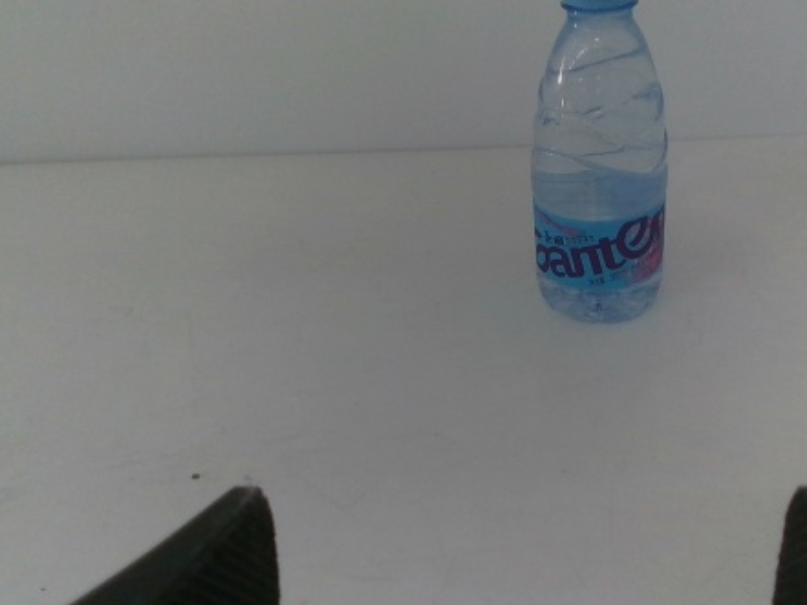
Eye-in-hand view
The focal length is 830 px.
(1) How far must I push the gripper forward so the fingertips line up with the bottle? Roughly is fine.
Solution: Approx. 10 inches
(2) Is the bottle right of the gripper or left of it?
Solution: Right
